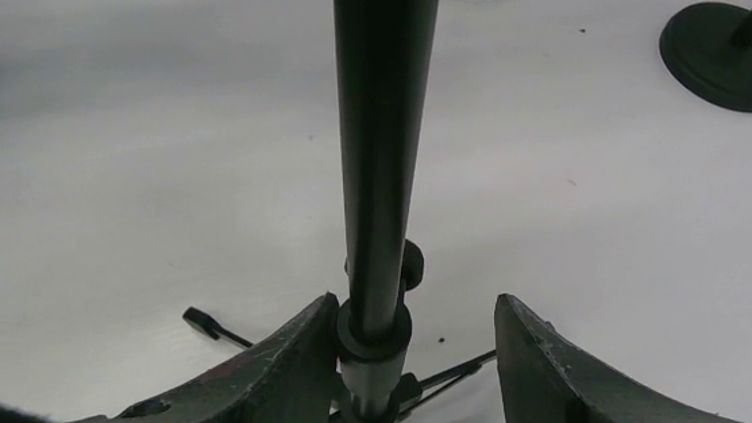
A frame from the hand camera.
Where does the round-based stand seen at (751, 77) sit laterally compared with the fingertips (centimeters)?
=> 25.5 cm to the right
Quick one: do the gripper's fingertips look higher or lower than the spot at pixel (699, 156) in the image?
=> lower
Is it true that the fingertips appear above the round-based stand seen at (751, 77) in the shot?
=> no
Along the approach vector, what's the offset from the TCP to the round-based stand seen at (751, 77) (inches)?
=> about 10.9 in
